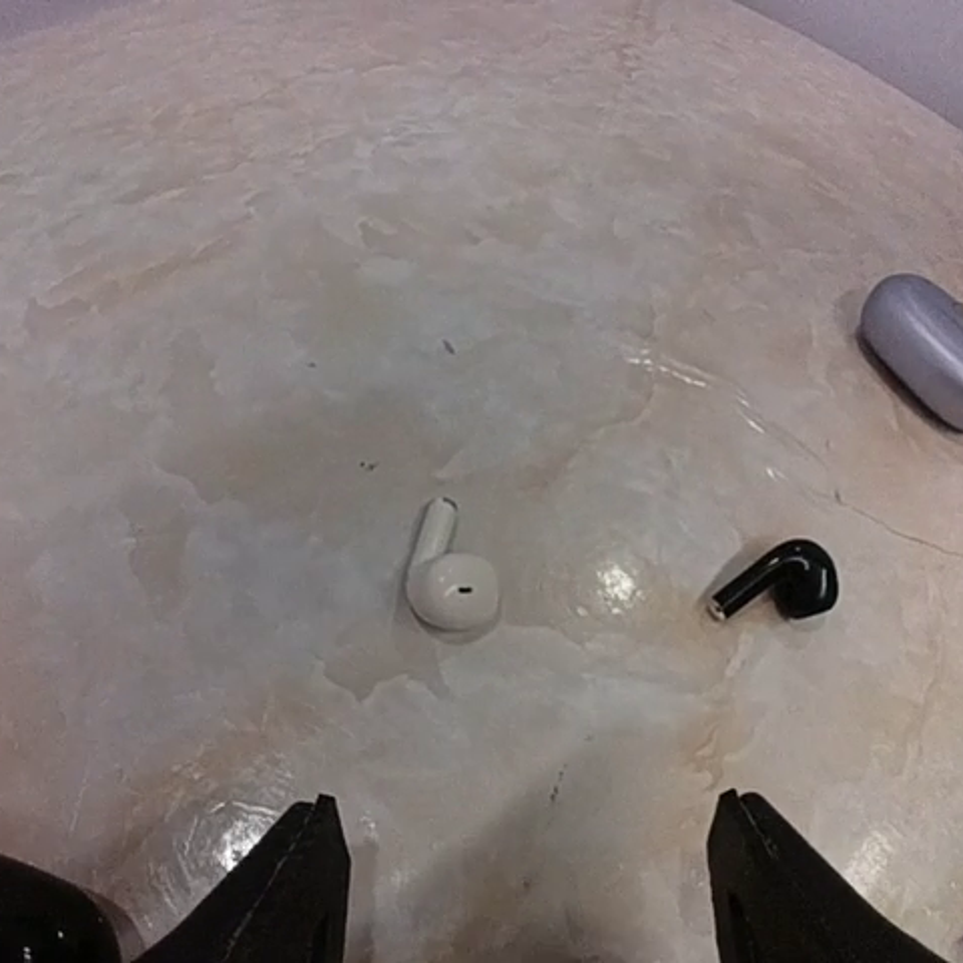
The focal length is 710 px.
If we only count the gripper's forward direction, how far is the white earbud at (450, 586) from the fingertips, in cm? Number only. 5.0
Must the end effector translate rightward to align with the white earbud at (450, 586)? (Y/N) N
